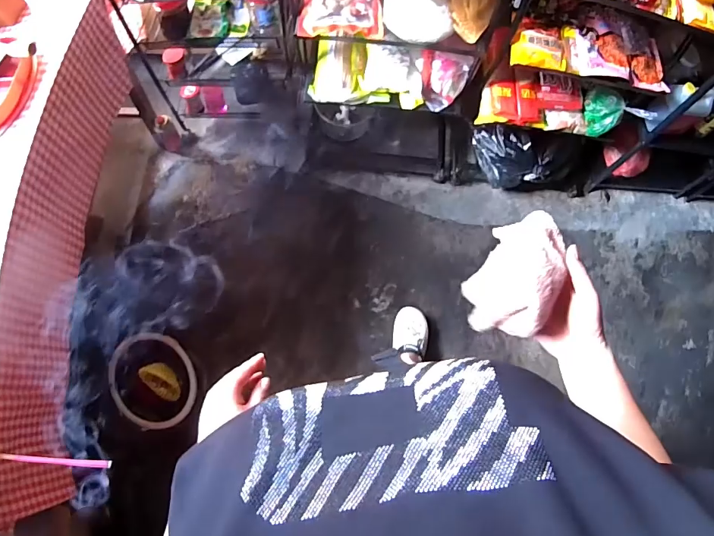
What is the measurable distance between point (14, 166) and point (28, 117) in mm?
107

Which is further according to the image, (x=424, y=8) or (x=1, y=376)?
(x=424, y=8)

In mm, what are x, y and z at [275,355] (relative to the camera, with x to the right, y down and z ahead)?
(-251, 272, 1416)

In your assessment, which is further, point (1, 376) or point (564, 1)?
point (564, 1)

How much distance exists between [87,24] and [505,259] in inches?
38.55

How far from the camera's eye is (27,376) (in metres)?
0.733

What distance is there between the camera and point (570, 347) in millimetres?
496

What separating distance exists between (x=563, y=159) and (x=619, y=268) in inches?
19.29

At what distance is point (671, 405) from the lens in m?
1.443

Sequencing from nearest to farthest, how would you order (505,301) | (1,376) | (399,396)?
(399,396), (505,301), (1,376)

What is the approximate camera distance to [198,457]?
349 millimetres

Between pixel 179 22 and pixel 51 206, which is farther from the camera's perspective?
pixel 179 22

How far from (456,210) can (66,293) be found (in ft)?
3.926

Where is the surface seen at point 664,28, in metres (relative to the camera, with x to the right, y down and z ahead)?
(0.834, -0.627, 0.932)

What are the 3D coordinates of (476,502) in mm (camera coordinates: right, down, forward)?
(65, 136, 237)

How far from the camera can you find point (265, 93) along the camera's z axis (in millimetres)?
1508

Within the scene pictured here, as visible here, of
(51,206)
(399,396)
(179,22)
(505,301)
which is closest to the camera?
(399,396)

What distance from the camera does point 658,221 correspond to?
1542mm

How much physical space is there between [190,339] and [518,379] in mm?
1238

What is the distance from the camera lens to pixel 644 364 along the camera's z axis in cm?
145.3

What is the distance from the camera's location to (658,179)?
1542 millimetres

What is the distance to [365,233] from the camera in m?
1.524

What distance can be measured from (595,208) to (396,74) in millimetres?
926
